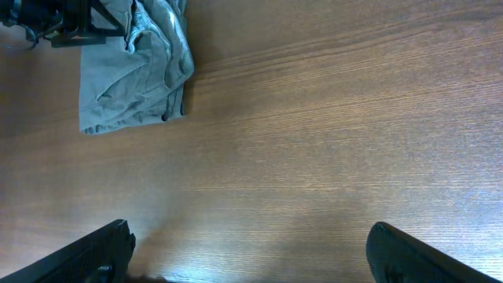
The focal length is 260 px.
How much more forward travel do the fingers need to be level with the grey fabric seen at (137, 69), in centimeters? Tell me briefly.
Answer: Roughly 39.3 centimetres ahead of the tips.
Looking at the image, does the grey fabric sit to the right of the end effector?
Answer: No
